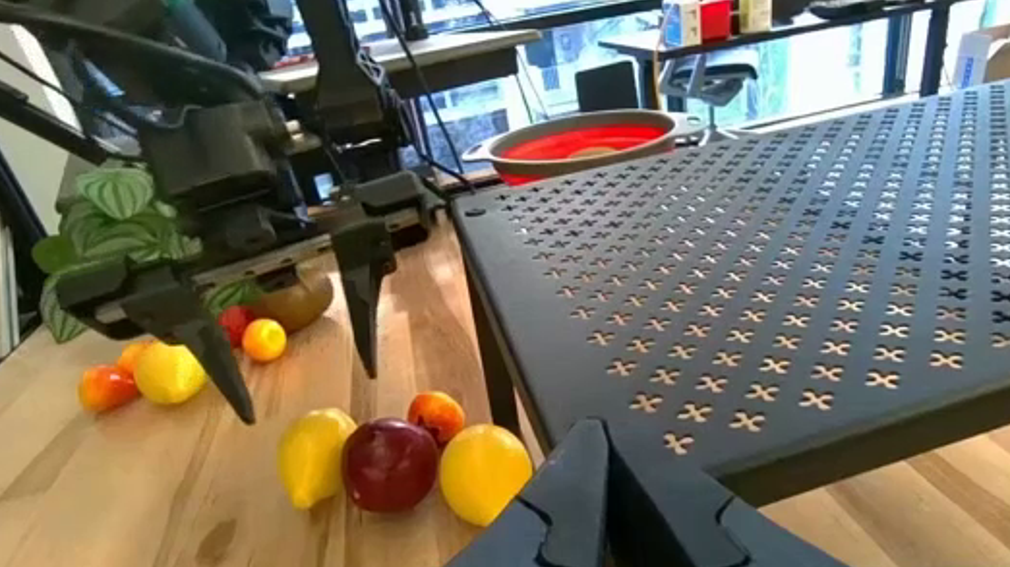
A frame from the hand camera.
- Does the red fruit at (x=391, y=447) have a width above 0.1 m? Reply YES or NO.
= NO
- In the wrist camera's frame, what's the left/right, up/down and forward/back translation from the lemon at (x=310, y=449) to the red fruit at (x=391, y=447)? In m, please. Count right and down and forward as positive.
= 0.046, -0.004, -0.018
